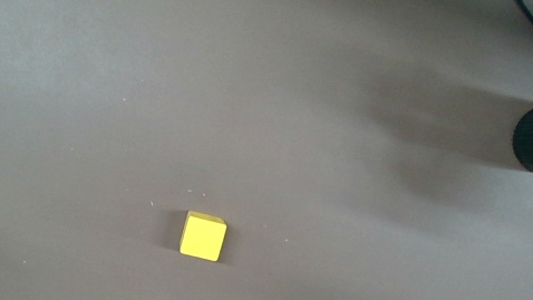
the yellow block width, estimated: 51 millimetres
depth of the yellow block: 548 millimetres
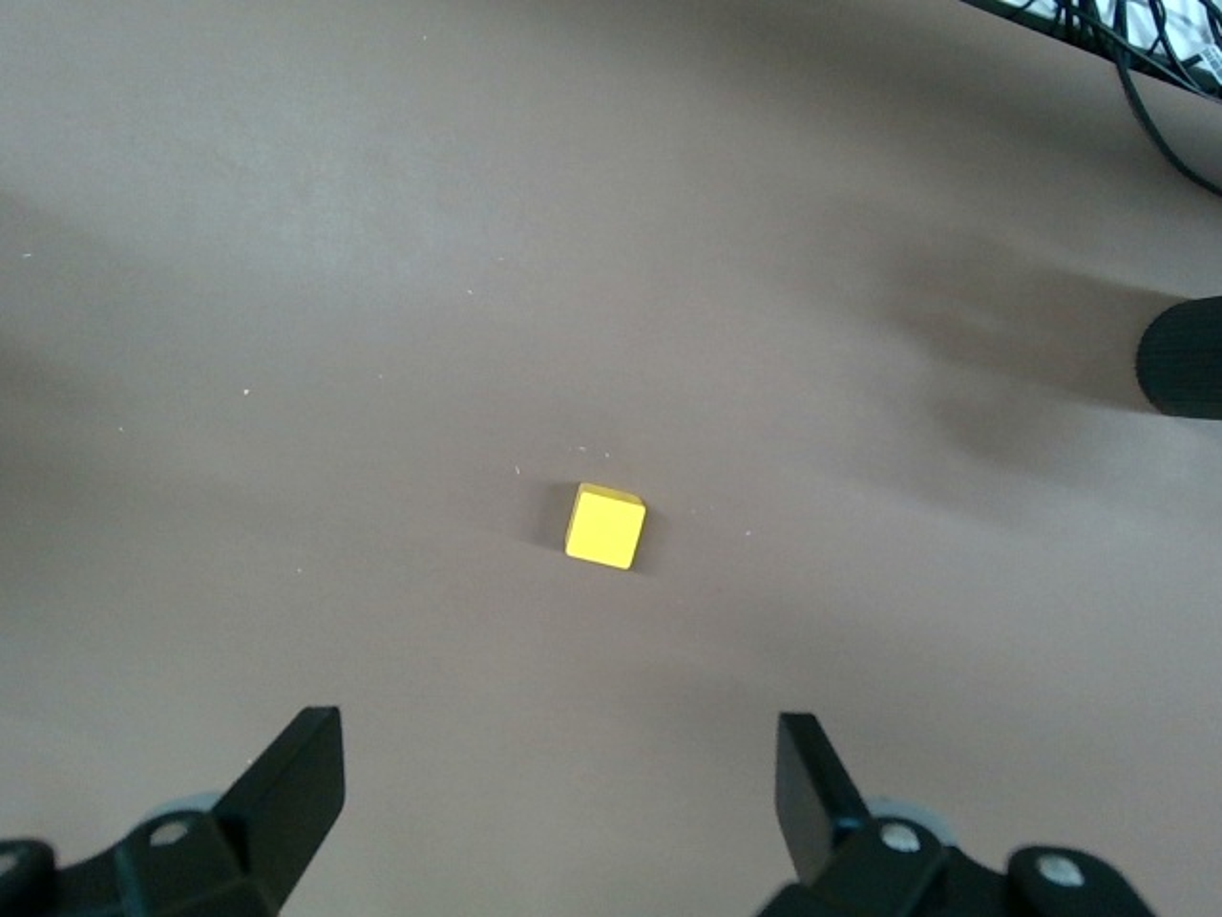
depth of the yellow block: 548 millimetres
